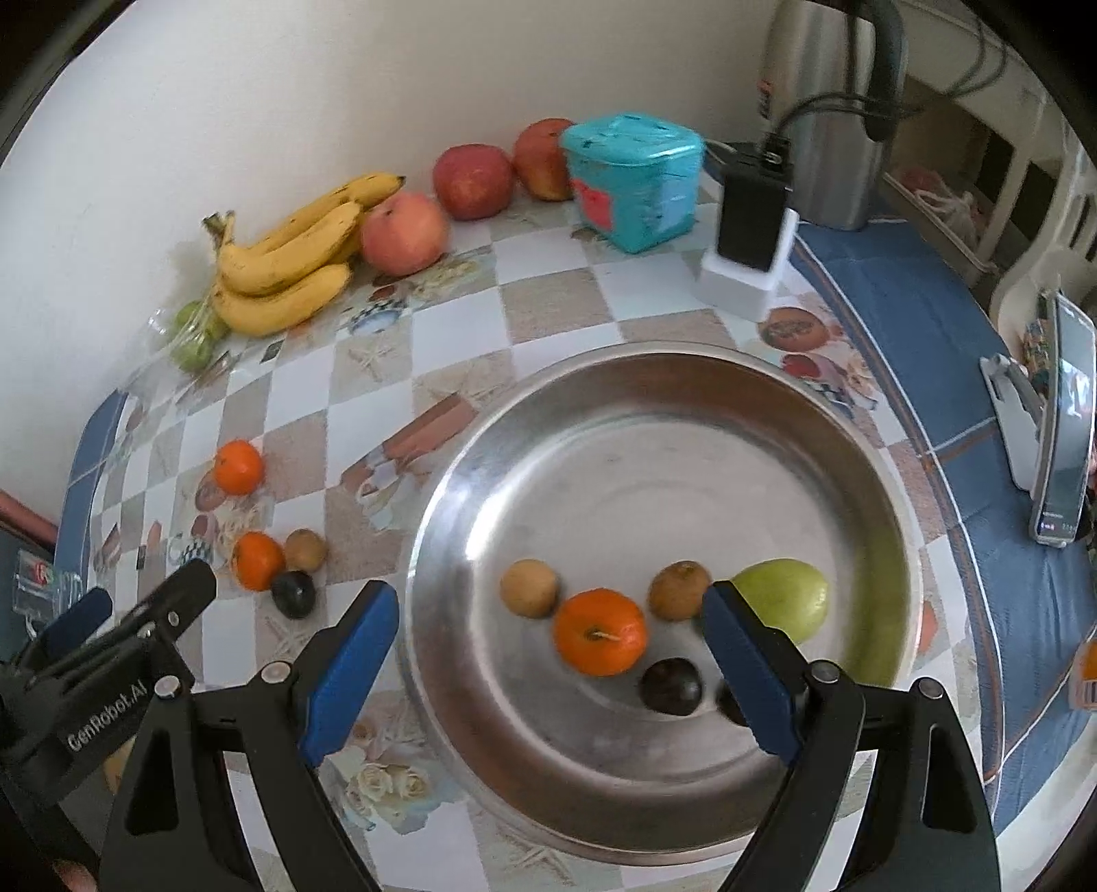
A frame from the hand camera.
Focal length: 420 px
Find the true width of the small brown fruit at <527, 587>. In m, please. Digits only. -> 0.025
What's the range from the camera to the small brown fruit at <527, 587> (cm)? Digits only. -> 17.6
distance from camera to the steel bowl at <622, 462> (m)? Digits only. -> 0.211
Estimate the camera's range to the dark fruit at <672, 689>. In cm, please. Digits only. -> 14.6
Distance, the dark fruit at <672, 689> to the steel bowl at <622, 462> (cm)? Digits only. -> 11.2
